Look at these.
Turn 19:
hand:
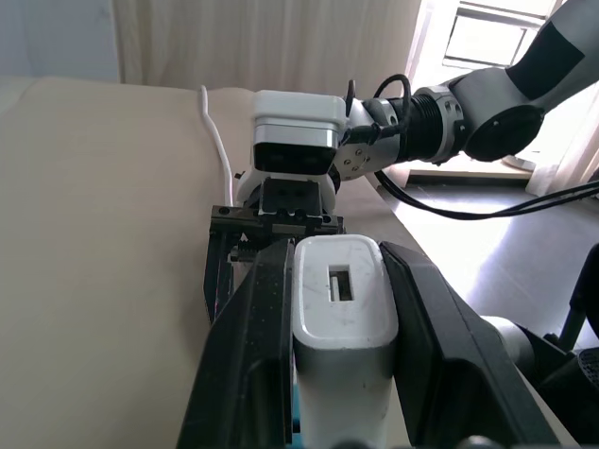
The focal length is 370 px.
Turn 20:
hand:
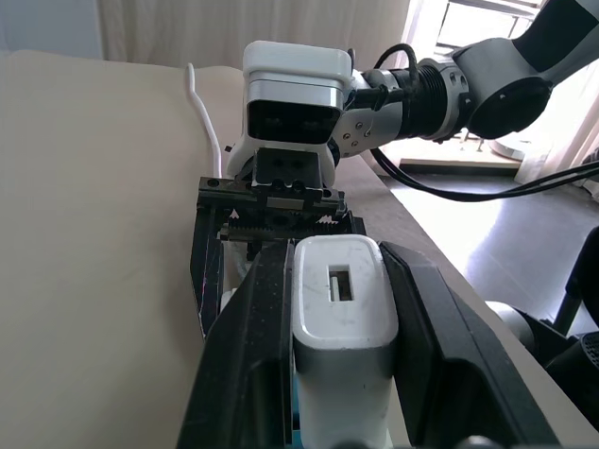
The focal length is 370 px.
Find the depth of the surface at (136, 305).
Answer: 19.8 cm
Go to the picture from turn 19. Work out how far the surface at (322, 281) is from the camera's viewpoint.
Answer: 8.4 cm
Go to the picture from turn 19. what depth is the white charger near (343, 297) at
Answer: 8.3 cm
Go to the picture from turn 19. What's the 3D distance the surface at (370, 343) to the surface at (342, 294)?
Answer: 1.4 cm
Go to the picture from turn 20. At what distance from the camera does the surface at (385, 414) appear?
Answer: 8.6 cm
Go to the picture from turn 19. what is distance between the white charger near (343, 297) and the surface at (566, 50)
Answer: 31.2 cm
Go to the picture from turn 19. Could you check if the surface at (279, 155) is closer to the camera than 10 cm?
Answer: no
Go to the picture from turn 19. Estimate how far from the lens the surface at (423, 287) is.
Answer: 7.4 cm
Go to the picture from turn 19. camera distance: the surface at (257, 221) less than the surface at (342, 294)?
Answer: no
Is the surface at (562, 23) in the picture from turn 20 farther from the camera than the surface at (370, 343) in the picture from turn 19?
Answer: yes
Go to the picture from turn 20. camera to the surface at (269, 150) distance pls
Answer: 20.0 cm
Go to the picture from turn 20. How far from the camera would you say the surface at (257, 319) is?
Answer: 6.6 cm
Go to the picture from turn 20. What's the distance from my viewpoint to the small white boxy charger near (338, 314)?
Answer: 7.7 cm
